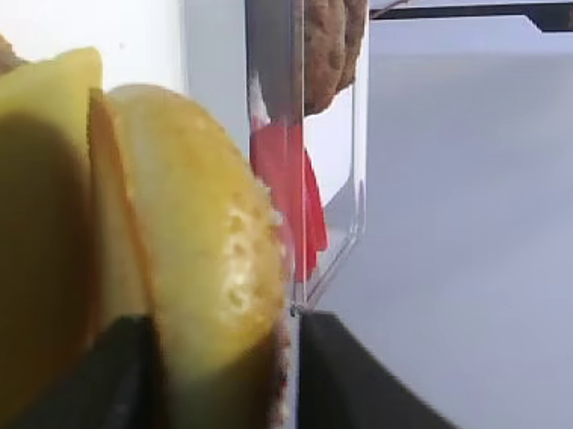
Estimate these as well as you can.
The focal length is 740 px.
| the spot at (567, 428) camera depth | 1678 mm. |
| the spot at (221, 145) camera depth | 125 mm. |
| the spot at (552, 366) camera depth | 1649 mm. |
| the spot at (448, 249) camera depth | 1639 mm. |
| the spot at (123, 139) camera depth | 122 mm. |
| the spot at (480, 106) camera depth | 1542 mm. |
